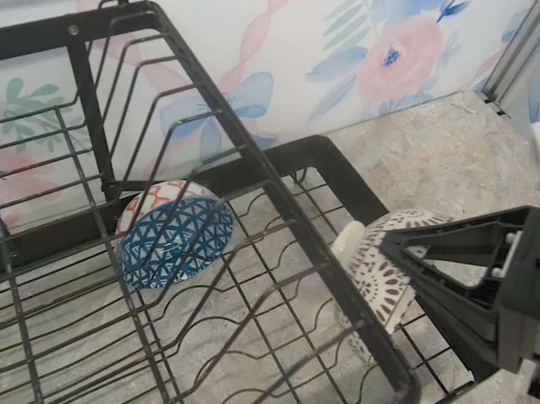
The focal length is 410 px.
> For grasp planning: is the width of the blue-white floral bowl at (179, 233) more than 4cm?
Yes.
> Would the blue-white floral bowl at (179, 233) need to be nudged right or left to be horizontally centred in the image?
Right.
